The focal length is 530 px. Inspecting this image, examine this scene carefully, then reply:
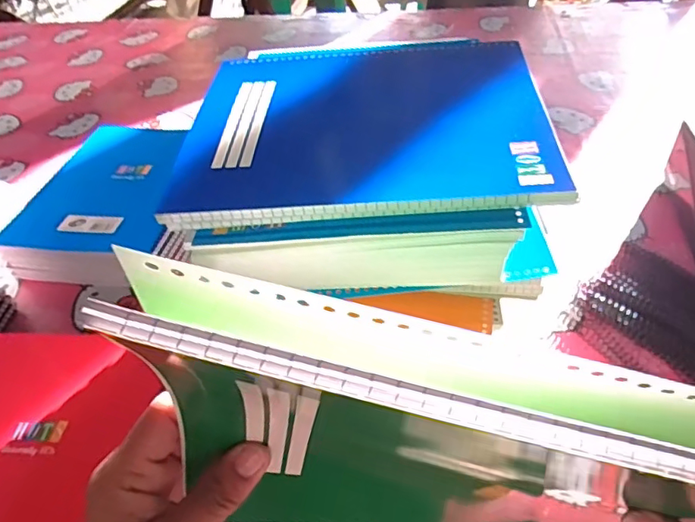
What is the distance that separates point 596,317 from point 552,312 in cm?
4.2

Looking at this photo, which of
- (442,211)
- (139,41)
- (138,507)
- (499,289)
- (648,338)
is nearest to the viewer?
(138,507)

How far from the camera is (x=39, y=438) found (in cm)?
45.4

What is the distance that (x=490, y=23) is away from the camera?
1063mm

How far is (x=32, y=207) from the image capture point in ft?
2.142

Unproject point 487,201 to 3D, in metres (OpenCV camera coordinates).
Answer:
(0.082, -0.035, 0.301)

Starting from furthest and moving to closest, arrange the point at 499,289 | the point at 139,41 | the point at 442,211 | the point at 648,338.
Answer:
the point at 139,41
the point at 648,338
the point at 499,289
the point at 442,211

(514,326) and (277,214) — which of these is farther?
(514,326)

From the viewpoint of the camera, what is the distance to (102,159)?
0.699 meters

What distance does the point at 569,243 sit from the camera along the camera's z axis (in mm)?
594

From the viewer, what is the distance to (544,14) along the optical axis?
1073 mm

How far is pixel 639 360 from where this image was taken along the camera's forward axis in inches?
18.80

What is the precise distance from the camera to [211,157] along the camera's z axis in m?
0.357

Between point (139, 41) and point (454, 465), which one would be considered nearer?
point (454, 465)

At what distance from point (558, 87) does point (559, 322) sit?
501mm

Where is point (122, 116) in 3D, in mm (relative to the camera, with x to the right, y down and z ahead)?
(-411, -265, 991)

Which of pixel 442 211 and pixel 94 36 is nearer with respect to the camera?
pixel 442 211

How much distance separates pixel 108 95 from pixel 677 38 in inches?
42.67

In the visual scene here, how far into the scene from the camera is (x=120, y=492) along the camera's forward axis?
218 mm

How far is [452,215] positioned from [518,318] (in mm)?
257

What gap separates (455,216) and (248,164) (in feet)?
0.462

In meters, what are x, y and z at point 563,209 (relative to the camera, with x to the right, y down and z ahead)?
(0.267, -0.063, 0.634)

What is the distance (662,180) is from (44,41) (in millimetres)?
1282
